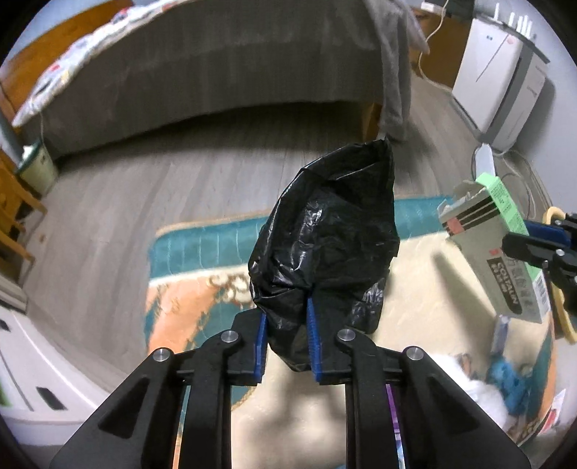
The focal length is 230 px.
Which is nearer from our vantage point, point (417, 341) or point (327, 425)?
point (327, 425)

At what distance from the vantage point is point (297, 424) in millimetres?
137

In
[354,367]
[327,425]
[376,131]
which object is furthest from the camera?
[376,131]

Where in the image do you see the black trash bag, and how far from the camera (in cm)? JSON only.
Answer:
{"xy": [326, 245], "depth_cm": 11.7}

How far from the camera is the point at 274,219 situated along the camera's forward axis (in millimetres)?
105

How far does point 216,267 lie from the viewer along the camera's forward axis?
0.20m

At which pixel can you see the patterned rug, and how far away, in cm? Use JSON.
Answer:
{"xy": [186, 300], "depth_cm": 18.6}

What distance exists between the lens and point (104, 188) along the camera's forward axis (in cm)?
60.7

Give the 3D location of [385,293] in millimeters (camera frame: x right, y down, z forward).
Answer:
(87, 53, 186)

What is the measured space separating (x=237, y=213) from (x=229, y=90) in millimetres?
341

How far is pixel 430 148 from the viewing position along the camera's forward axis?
619 millimetres

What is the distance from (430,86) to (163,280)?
1.51 meters

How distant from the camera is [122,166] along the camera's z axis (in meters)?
0.65

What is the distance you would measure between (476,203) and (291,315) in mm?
150

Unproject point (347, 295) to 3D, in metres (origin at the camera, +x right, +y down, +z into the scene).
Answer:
(0.036, 0.037, 0.129)

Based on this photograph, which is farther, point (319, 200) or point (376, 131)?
point (376, 131)

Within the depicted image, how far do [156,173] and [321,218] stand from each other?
2.222ft

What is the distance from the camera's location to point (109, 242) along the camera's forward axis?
499 mm

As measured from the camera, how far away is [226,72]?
1.495 ft
